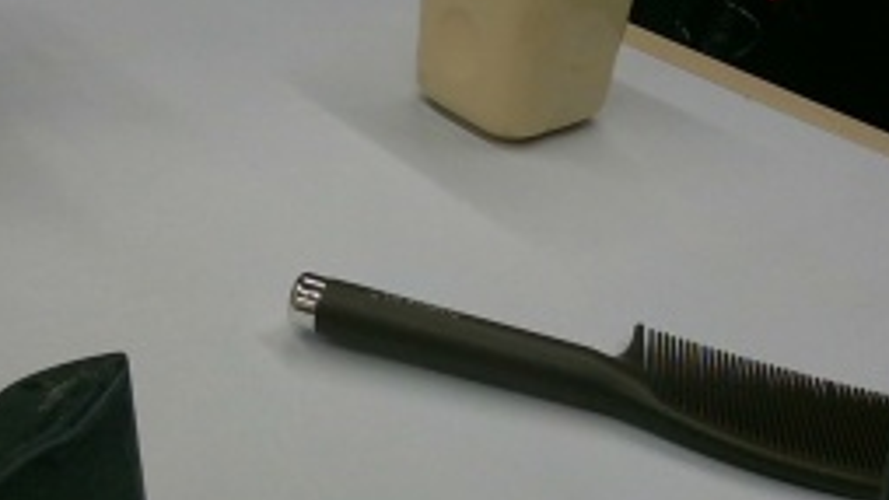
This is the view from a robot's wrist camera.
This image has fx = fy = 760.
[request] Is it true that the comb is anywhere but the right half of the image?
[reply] No.
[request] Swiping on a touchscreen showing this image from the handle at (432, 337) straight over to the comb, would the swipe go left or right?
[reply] Right.
